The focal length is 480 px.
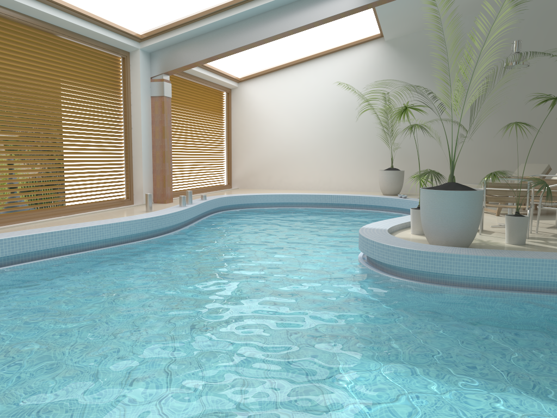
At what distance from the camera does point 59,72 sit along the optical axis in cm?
799

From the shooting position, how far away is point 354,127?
1367cm

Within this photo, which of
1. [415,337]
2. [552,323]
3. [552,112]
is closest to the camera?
[415,337]

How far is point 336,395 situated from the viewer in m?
2.53

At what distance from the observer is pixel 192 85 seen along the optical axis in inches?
501

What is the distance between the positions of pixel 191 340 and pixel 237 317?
56 centimetres

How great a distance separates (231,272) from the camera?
5173mm

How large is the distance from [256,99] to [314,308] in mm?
11224

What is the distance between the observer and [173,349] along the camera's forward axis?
3124 millimetres

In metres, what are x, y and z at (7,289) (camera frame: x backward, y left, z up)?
(-4.48, 2.51, -0.75)

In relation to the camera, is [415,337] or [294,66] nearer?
[415,337]

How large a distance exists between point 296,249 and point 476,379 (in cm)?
390

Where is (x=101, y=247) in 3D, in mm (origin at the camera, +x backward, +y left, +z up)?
(-6548, 2396, -521)

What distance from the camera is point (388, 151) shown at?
13475mm

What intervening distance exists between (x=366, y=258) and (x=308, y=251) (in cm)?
85

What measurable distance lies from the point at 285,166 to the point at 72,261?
30.3 feet

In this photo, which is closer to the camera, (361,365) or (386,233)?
(361,365)

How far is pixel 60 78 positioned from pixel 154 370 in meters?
6.80

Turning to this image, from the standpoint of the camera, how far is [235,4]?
28.5 ft

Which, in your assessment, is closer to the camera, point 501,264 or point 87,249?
point 501,264

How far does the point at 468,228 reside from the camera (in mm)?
5052

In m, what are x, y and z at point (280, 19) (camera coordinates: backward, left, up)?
(-8.95, -0.05, 3.51)

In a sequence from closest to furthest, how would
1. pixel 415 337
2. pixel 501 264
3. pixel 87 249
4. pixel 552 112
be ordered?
pixel 415 337
pixel 501 264
pixel 87 249
pixel 552 112
